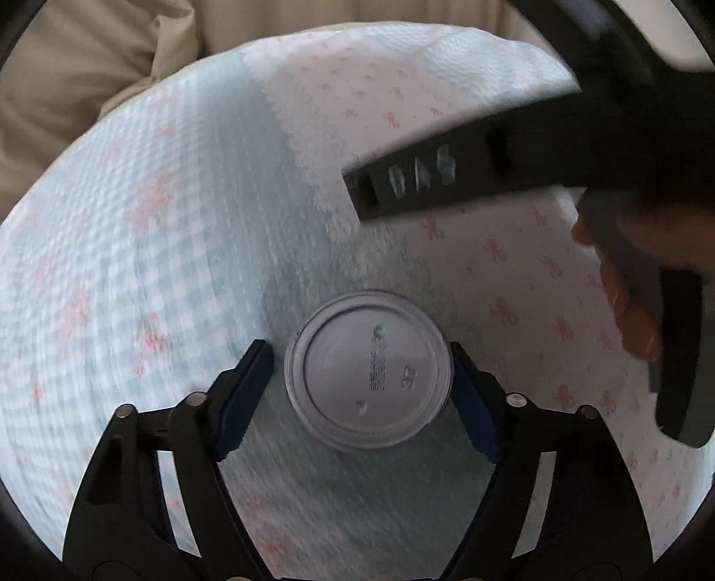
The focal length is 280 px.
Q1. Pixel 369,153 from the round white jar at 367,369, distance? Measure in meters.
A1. 0.143 meters

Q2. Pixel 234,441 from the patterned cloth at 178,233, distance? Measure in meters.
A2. 0.133 meters

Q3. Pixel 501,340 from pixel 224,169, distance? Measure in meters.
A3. 0.205 meters

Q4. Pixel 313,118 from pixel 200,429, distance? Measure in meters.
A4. 0.222 meters

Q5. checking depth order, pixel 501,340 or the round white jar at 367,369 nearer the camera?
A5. the round white jar at 367,369

